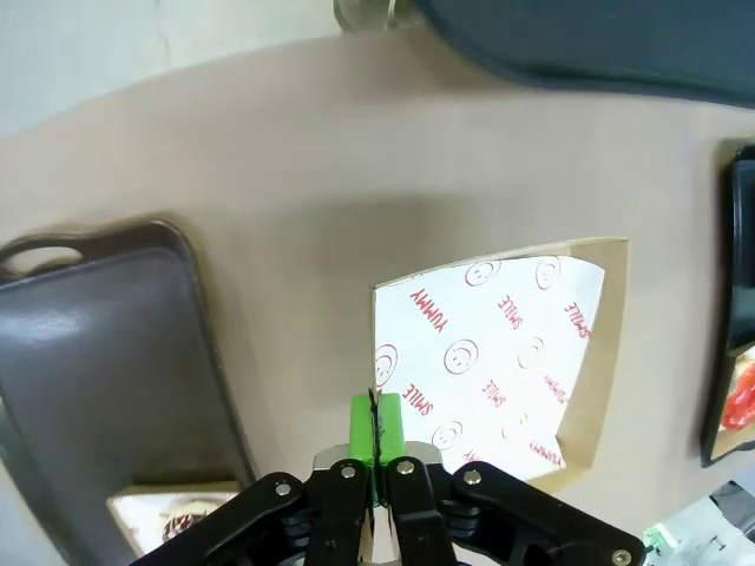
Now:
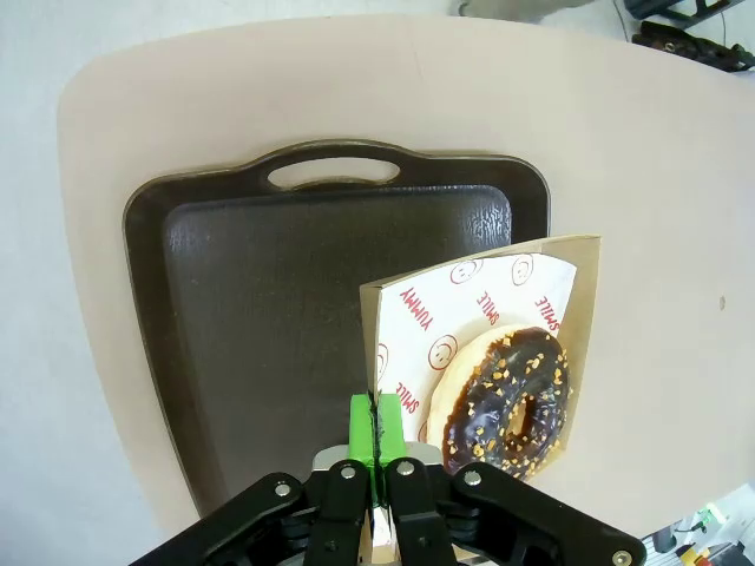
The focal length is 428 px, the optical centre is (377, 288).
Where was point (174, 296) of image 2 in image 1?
out of view
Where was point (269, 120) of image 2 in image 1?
[10, 223]
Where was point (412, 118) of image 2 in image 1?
[93, 199]
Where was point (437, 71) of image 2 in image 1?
[107, 150]
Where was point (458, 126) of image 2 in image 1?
[128, 197]
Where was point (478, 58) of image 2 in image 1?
[140, 125]
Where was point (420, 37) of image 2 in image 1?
[94, 122]
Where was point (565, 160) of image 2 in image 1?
[239, 203]
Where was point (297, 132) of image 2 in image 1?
[25, 229]
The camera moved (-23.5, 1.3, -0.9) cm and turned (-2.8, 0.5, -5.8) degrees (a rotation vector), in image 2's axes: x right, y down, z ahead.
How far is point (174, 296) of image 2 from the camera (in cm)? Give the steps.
Match in image 1: out of view, so can't triangulate
Depth ≈ 29.0 cm
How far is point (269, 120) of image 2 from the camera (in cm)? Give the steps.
Match in image 1: (10, 223)
Lens distortion: too large to triangulate
Depth ≈ 26.7 cm
